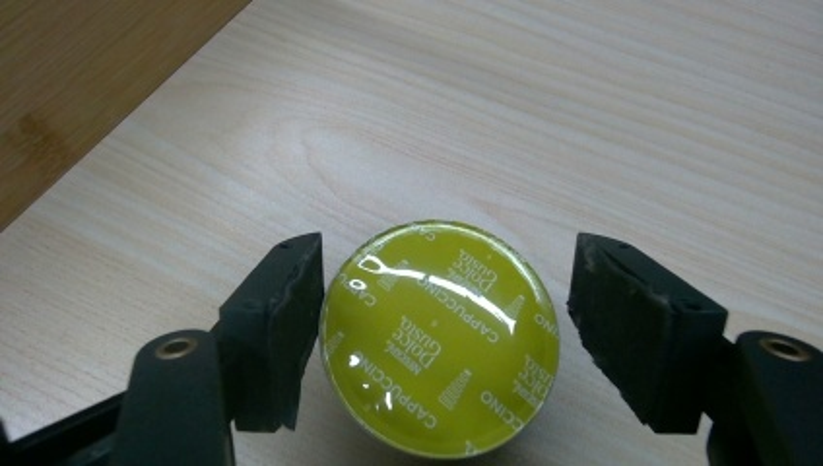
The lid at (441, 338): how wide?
Looks like 0.045 m.

